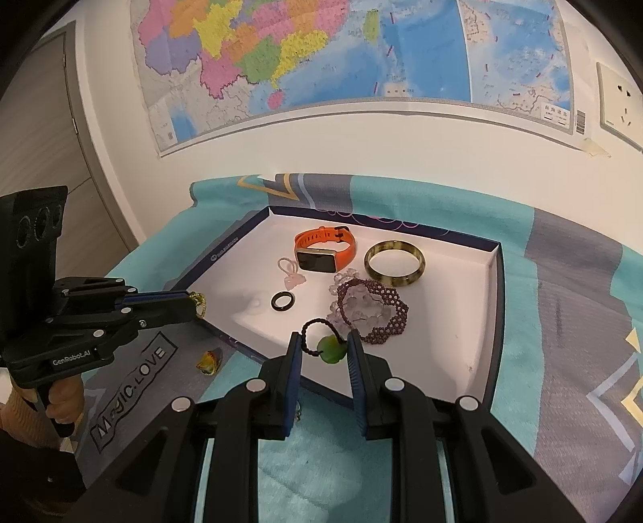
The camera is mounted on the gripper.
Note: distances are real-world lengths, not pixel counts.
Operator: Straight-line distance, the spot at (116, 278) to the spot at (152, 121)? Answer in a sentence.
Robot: The spot at (152, 121) lies at a distance from the spot at (116, 278) of about 64.3 centimetres.
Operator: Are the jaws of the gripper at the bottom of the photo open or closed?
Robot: Open
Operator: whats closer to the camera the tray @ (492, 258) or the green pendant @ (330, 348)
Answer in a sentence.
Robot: The tray @ (492, 258) and the green pendant @ (330, 348) differ in depth, and the closer of them is the green pendant.
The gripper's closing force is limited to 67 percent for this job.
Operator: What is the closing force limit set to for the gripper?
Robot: The closing force is limited to 67 percent.
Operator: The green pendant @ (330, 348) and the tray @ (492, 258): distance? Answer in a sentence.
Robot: The 3D distance between the green pendant @ (330, 348) and the tray @ (492, 258) comes to 19.9 centimetres.
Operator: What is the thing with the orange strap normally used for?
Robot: It is worn on the wrist to tell the time or track activity.
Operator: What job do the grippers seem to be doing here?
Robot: Sorting or picking up jewelry
